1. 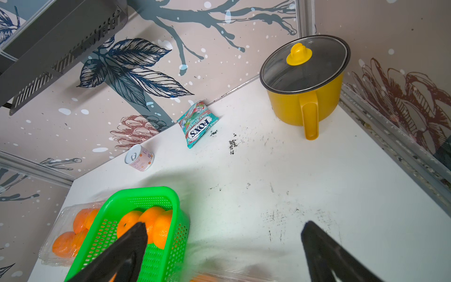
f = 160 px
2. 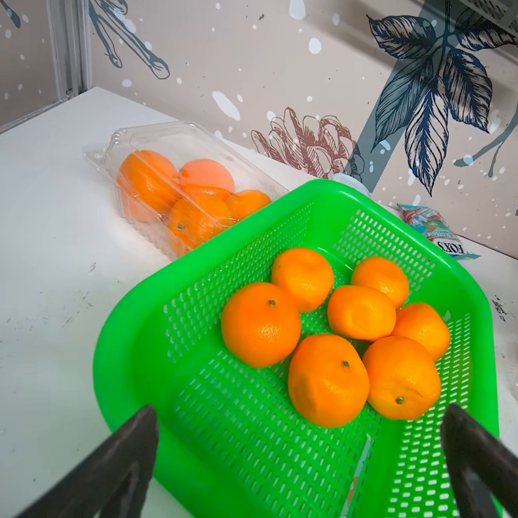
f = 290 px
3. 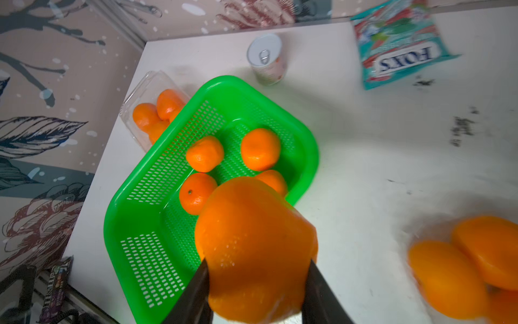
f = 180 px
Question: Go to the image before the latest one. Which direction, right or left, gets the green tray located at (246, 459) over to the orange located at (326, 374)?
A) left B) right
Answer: B

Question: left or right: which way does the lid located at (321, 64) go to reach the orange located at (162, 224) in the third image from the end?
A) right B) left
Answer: B

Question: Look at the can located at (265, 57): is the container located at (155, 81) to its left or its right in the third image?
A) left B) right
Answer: A

